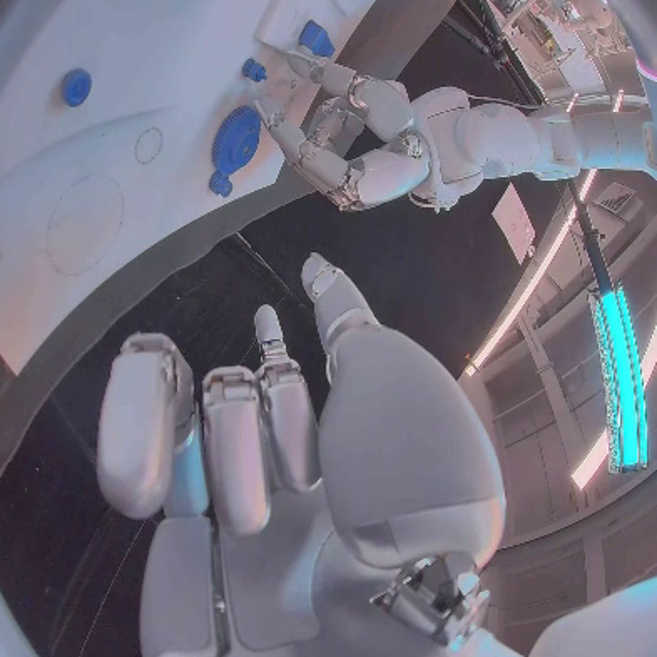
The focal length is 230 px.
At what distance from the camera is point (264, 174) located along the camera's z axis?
12.32 inches

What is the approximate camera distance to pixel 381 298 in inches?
37.87

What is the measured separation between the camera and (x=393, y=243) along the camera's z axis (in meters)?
0.89

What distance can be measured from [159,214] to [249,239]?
830 millimetres

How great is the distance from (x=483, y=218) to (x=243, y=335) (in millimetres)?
1076

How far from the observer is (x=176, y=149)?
0.14 m

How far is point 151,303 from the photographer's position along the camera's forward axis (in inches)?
24.74

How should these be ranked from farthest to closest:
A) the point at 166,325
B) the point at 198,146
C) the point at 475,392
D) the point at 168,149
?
the point at 475,392 → the point at 166,325 → the point at 198,146 → the point at 168,149

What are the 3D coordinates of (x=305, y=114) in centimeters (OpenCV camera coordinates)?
(-3.6, -25.6, 28.2)

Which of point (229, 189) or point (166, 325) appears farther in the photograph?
point (166, 325)

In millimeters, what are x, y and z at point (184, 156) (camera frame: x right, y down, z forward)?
(-124, -121, 153)

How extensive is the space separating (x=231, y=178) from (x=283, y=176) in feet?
0.52

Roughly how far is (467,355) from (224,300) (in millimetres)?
1131

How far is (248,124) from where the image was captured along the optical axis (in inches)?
7.12

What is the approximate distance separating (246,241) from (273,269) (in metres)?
0.18

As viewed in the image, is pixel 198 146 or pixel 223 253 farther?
pixel 223 253

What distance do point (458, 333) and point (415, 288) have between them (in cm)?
29.9

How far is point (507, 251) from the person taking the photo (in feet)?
2.79

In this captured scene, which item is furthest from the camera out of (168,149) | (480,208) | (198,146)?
(480,208)

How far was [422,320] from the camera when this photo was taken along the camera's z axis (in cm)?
97.6

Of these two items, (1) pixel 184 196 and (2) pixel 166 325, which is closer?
(1) pixel 184 196

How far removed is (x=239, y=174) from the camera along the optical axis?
0.835 ft

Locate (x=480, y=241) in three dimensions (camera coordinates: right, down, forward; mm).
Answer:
(676, -322, 849)
